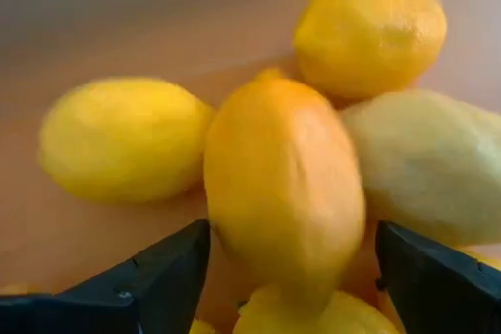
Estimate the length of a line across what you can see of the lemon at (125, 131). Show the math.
Real size ≈ 4.7 cm
Endpoints: (123, 201), (128, 78)
Size in pixels = √((128 − 123)² + (201 − 78)²) = 123 px
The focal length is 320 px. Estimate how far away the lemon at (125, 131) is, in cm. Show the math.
Depth = focal length × real size ÷ size in pixels = 320 × 4.7 ÷ 123 = 12.2 cm
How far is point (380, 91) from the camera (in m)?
0.128
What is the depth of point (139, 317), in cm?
6.2
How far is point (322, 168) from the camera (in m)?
0.088
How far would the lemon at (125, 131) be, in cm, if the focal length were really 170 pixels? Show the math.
Depth = focal length × real size ÷ size in pixels = 170 × 4.7 ÷ 123 = 6.5 cm
